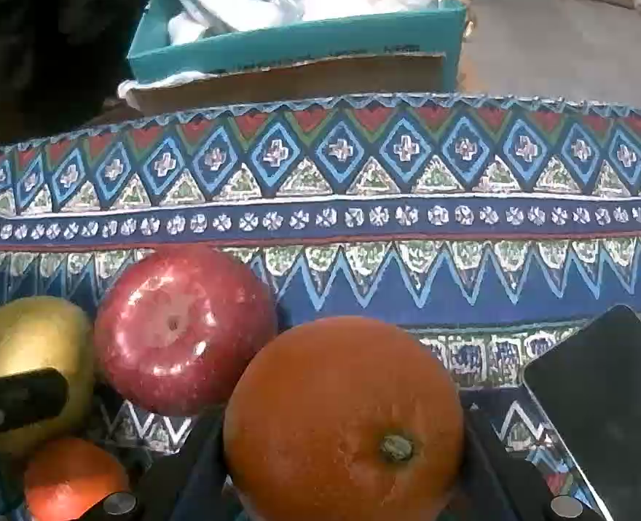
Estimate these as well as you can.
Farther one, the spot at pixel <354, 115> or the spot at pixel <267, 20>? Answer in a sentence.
Of the spot at pixel <354, 115> and the spot at pixel <267, 20>, the more remote from the camera is the spot at pixel <267, 20>.
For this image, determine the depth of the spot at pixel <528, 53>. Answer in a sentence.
The distance from the camera to the spot at pixel <528, 53> is 1013 mm.
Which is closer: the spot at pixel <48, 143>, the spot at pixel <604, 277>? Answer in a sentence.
Between the spot at pixel <604, 277> and the spot at pixel <48, 143>, the nearer to the camera turns out to be the spot at pixel <604, 277>.
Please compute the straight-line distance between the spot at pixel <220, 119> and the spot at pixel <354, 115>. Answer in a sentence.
The straight-line distance between the spot at pixel <220, 119> and the spot at pixel <354, 115> is 82 mm.
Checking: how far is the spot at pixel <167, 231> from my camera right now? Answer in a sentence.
From where the picture was taken, the spot at pixel <167, 231> is about 245 mm away.
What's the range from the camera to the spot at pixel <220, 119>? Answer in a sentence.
The spot at pixel <220, 119> sits 266 mm from the camera.
